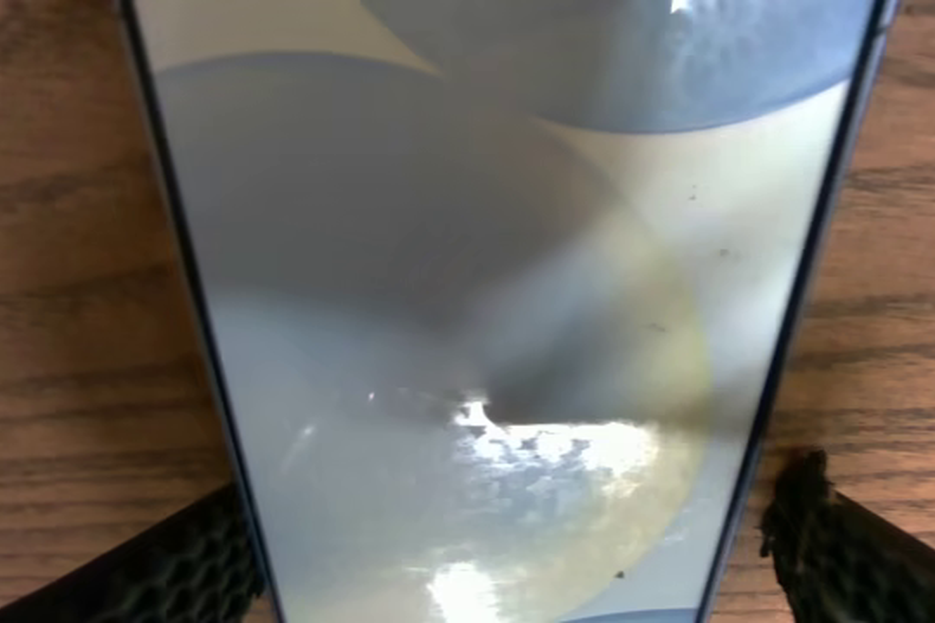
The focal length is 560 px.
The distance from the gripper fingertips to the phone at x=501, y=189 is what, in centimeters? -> 5.6
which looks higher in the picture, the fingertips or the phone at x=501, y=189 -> the phone at x=501, y=189
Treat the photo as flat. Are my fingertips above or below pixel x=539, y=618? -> above
